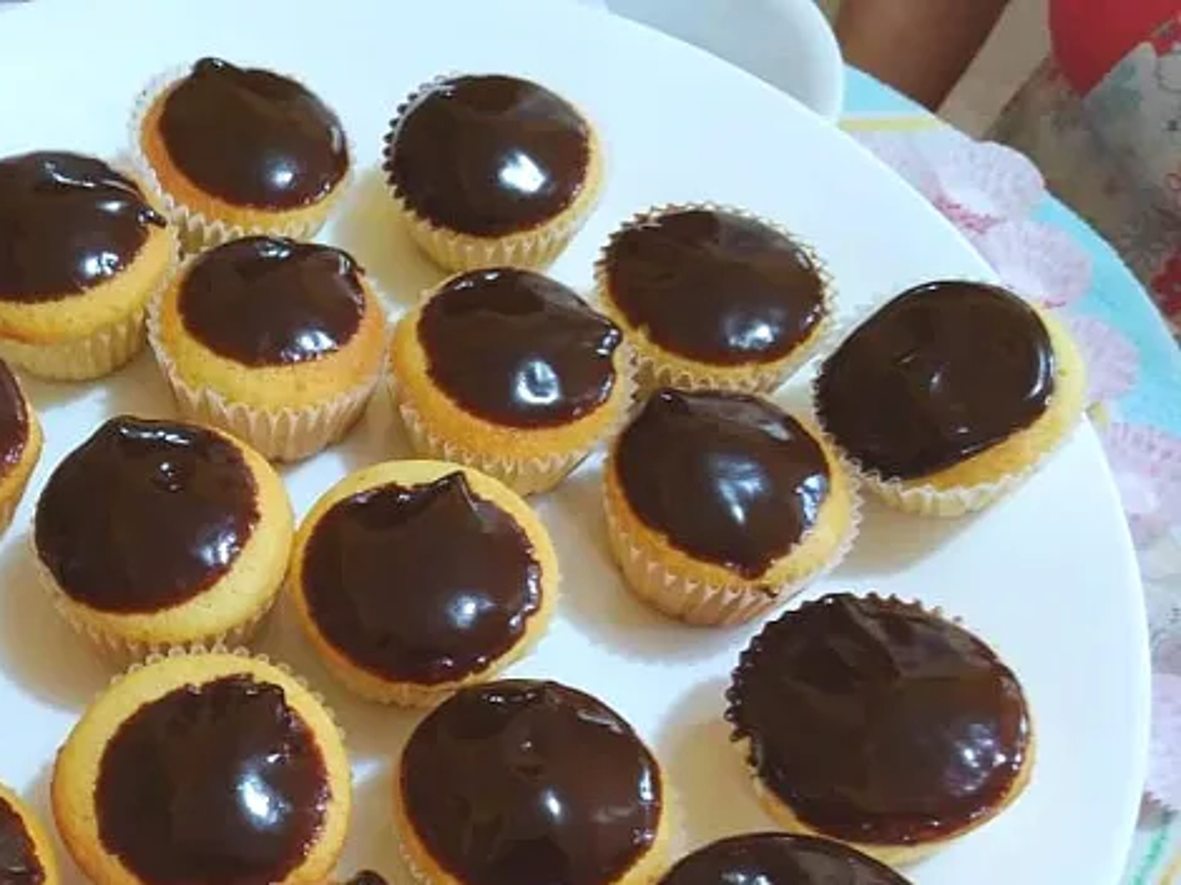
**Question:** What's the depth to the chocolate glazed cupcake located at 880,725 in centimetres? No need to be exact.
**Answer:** 38 cm.

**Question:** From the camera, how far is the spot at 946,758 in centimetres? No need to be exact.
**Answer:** 37 cm.

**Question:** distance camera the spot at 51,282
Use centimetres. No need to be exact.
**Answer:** 42 cm.

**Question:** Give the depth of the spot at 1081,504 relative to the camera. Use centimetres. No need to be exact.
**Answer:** 42 cm.

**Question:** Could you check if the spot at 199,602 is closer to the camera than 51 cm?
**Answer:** Yes.

